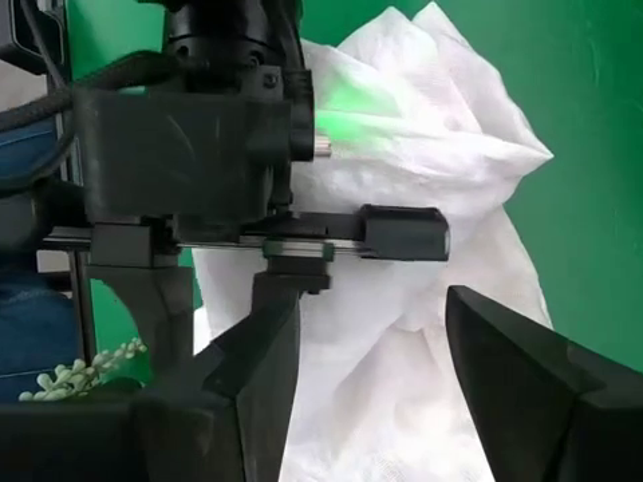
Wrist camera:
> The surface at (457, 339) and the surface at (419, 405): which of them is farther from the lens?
the surface at (419, 405)
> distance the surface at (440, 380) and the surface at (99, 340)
11.1 in
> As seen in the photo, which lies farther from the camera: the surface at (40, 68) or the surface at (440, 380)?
the surface at (40, 68)
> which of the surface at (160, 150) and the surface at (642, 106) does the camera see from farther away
the surface at (642, 106)
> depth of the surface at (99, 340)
14.6 in
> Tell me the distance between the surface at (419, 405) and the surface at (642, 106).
9.6 in
